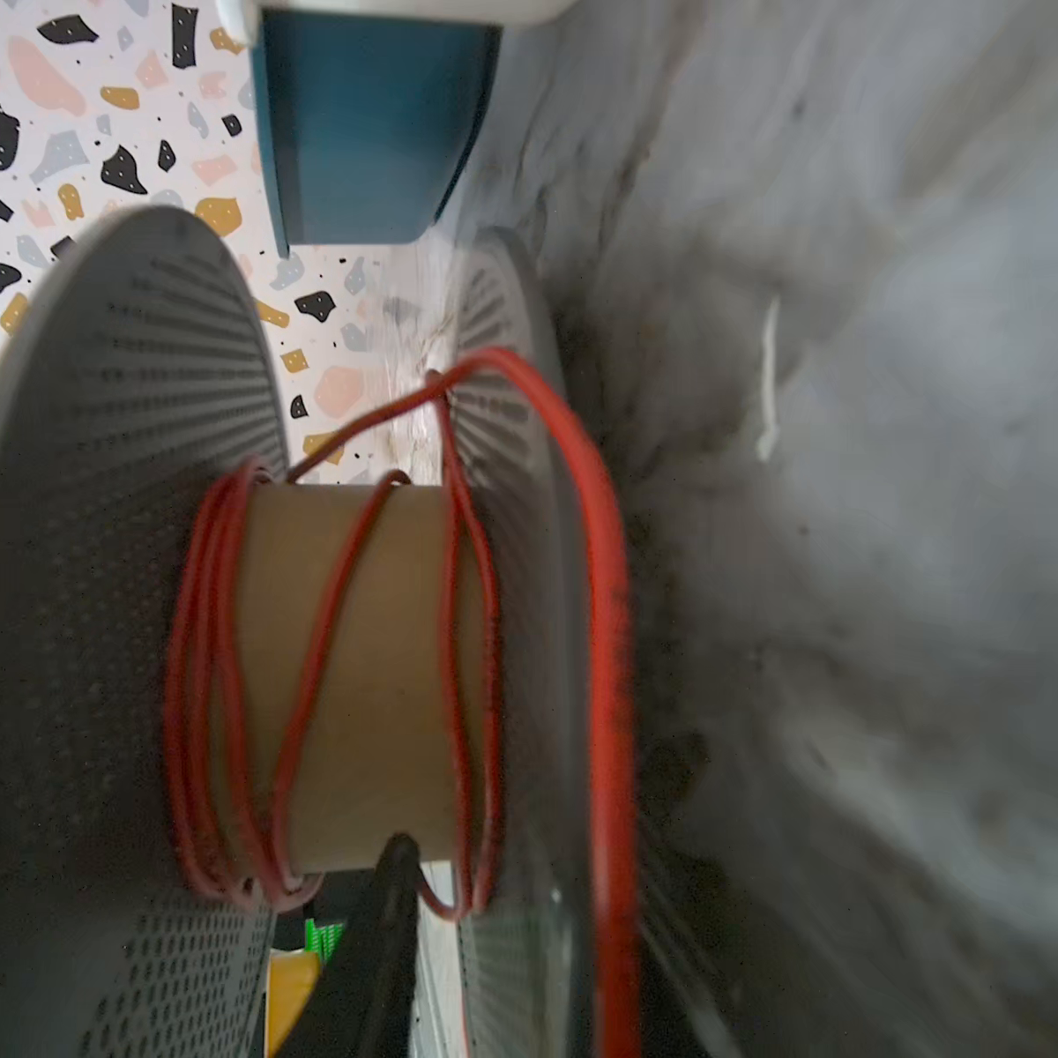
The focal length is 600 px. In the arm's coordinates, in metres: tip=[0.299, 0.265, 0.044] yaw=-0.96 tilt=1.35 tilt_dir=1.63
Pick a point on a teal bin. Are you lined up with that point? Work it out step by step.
Teal bin: at (368, 90)
Where the gripper would land if it went straight down: (478, 863)
Error right in the picture ≈ -0.064 m
Error up in the picture ≈ 0.166 m
Picture right, in the arm's axes = (cos(yaw), sin(yaw)) = (cos(-0.96), sin(-0.96)) = (0.574, -0.819)
Picture up, in the arm's axes = (-sin(yaw), cos(yaw)) = (0.819, 0.574)
Move = error right · picture right + error up · picture up = -0.064 · (0.574, -0.819) + 0.166 · (0.819, 0.574) = (0.099, 0.148) m
Goal = tip + move = (0.299, 0.265) + (0.099, 0.148) = (0.398, 0.413) m
Length of the move = √(0.099² + 0.148²) = 0.178 m
Lined up (within 0.02 m)? 0.178 ≥ 0.02, so no
